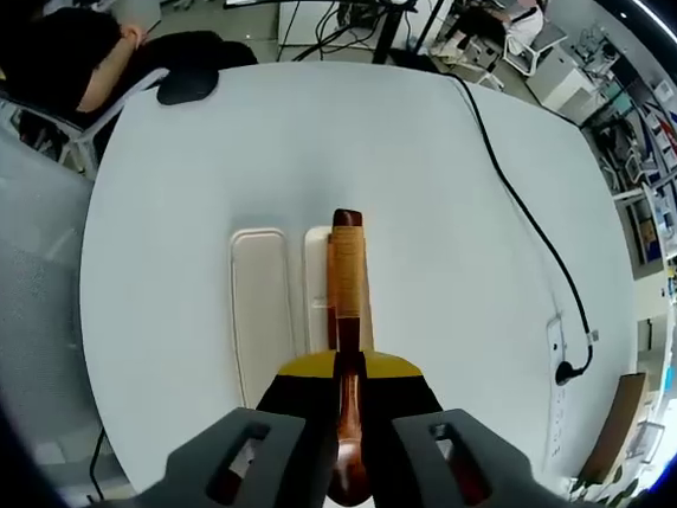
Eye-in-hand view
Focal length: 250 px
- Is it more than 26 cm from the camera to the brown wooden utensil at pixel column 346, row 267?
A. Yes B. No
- B
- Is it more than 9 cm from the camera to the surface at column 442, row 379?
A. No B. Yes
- B
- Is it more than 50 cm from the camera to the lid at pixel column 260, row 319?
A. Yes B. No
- B
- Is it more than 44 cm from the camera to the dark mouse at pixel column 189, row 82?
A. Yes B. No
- B
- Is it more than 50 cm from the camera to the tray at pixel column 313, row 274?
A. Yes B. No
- B
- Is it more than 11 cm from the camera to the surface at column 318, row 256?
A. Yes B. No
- A
